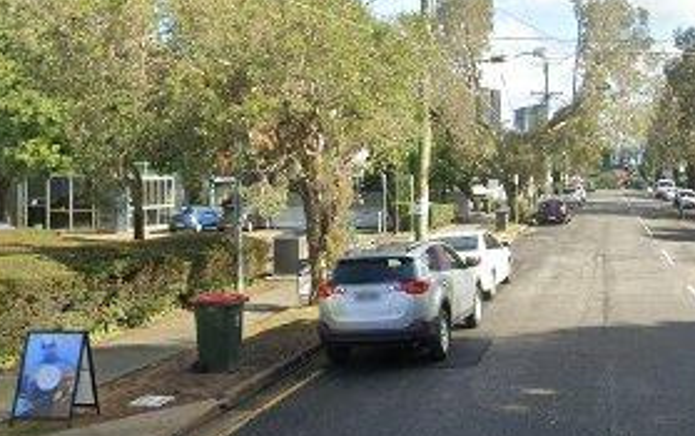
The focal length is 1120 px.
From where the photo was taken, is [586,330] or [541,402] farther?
[586,330]

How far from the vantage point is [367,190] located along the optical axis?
6624 cm

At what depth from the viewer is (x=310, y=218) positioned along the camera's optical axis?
2273cm

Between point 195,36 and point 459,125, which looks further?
point 459,125

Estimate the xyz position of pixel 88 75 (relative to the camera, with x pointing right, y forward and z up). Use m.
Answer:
(-5.19, 23.41, 2.89)

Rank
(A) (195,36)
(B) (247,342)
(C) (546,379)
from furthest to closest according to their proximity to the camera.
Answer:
(A) (195,36) → (B) (247,342) → (C) (546,379)

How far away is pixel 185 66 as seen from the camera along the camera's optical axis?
20340mm

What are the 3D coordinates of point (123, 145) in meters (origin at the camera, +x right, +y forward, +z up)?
(-4.50, 23.44, 1.48)

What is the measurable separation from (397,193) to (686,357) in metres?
38.0

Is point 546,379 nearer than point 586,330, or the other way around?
point 546,379

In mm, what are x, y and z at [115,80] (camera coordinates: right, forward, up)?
(-4602, 23142, 2764)

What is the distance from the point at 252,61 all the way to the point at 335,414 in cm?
922

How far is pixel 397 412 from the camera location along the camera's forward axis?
1206 cm

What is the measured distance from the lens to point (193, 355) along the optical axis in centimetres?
1645

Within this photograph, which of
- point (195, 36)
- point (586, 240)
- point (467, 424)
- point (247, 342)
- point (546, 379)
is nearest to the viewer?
point (467, 424)

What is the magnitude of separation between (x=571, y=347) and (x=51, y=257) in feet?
28.5

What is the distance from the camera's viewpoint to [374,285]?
15190 millimetres

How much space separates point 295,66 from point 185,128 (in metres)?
2.57

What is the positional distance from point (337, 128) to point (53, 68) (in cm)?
685

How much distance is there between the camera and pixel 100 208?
52.8m

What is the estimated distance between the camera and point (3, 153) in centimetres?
4322

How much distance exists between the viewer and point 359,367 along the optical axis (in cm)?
1558

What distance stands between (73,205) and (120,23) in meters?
33.2
